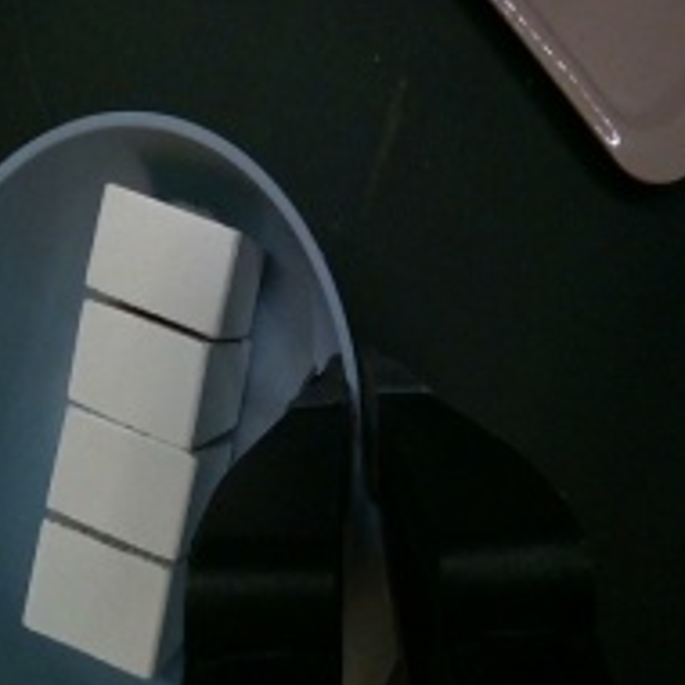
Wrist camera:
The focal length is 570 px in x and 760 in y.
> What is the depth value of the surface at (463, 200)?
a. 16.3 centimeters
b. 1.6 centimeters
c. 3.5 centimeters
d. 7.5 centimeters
a
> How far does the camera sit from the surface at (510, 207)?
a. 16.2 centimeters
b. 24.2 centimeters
a
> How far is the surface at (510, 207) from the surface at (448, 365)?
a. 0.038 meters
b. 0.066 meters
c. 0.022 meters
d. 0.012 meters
a
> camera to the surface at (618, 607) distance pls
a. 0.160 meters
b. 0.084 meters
a
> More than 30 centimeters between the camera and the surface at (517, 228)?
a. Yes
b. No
b
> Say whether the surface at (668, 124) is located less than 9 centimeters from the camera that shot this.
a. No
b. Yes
a
